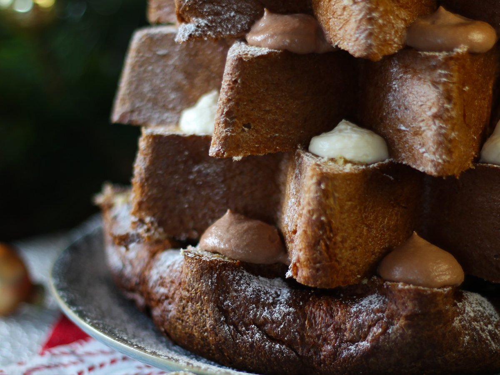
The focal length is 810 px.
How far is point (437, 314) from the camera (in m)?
0.261
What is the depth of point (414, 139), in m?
0.261
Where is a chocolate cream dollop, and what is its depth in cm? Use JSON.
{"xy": [244, 240], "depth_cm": 28.6}
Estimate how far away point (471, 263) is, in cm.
28.5
